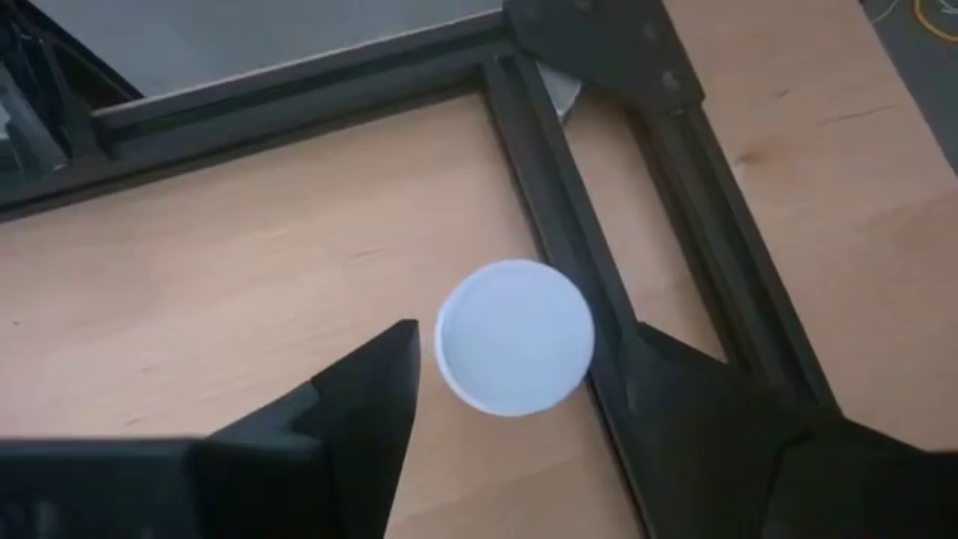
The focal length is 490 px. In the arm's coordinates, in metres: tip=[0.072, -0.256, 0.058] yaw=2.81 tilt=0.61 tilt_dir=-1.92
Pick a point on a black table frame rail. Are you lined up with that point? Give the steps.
Black table frame rail: pixel (127, 142)
Going straight down, the gripper lands at: (505, 367)
Gap right in the image ≈ -0.136 m
Gap up in the image ≈ 0.077 m
Image right, in the arm's axes = (cos(yaw), sin(yaw)) = (cos(2.81), sin(2.81)) = (-0.946, 0.326)
Image up, in the arm's axes = (-sin(yaw), cos(yaw)) = (-0.326, -0.946)
Move = gap right · image right + gap up · image up = -0.136 · (-0.946, 0.326) + 0.077 · (-0.326, -0.946) = (0.104, -0.117) m
Target = tip + move = (0.072, -0.256) + (0.104, -0.117) = (0.176, -0.373) m
Length of the move = √(0.104² + (-0.117)²) = 0.157 m
Lined up (within 0.02 m)? 0.157 ≥ 0.02, so no
